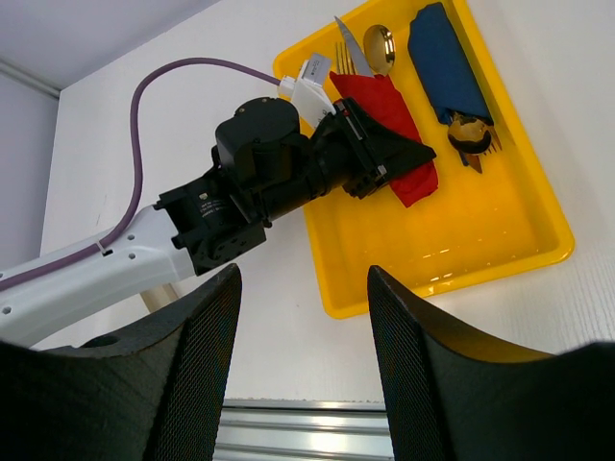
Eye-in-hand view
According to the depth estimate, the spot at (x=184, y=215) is 13.4 inches from the camera.
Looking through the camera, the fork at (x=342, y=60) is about 19.7 inches away.
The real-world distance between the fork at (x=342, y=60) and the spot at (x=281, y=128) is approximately 9.9 inches.
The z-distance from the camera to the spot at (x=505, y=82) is 17.1 inches.
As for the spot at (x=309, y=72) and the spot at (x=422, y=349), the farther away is the spot at (x=309, y=72).
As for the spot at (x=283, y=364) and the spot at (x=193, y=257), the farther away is the spot at (x=283, y=364).
